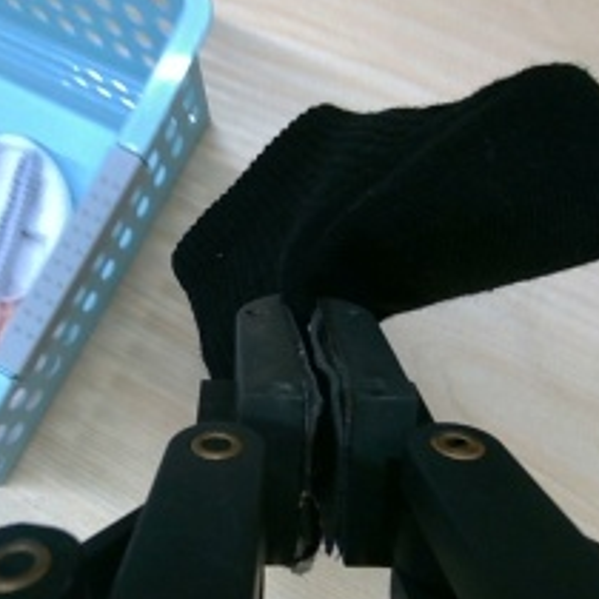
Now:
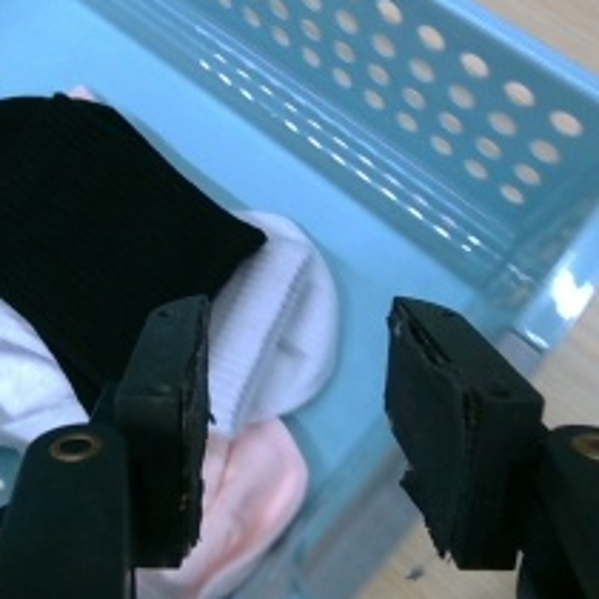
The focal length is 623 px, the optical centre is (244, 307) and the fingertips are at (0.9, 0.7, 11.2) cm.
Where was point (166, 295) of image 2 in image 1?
out of view
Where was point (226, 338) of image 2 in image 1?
out of view
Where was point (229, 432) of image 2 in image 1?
out of view
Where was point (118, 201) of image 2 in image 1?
out of view
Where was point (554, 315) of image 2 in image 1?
[143, 123]
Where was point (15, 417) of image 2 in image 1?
out of view
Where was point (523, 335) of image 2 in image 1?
[122, 145]
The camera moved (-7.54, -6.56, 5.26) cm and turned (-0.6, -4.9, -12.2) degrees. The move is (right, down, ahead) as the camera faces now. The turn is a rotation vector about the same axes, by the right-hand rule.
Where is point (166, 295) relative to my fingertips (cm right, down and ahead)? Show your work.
In image 1: out of view, so can't triangulate
Estimated depth ≈ 20.6 cm
Right of the camera = (x - centre x) * depth / focal length = (166 - 244) * 20.6 / 623 = -2.6 cm
Down from the camera = (y - centre y) * depth / focal length = (295 - 307) * 20.6 / 623 = -0.4 cm
From the fingertips = (right, down, depth) - fingertips = (-2.6, -0.4, 20.6) - (0.9, 0.7, 11.2) = (-3.5, -1.1, 9.4) cm
Between the fingers? no
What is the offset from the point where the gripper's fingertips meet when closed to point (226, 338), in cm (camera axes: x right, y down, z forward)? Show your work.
In image 1: out of view, so can't triangulate
Estimated depth ≈ 20.7 cm
Right of the camera = (x - centre x) * depth / focal length = (226 - 244) * 20.7 / 623 = -0.6 cm
Down from the camera = (y - centre y) * depth / focal length = (338 - 307) * 20.7 / 623 = 1.0 cm
From the fingertips = (right, down, depth) - fingertips = (-0.6, 1.0, 20.7) - (0.9, 0.7, 11.2) = (-1.5, 0.3, 9.5) cm
Between the fingers? no
